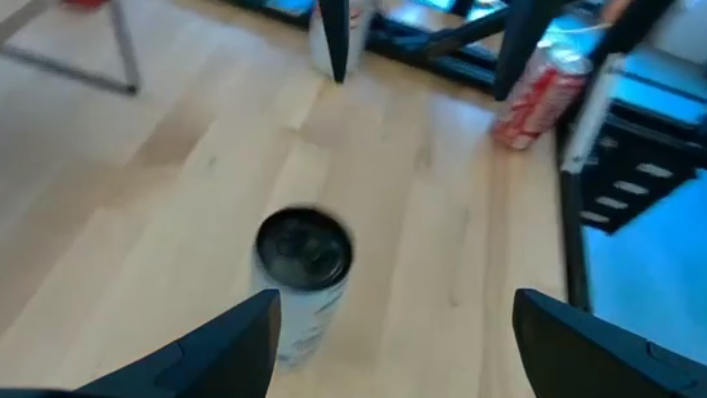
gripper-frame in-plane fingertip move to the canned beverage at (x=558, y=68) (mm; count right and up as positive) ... 207, 70
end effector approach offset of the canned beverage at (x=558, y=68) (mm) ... 381
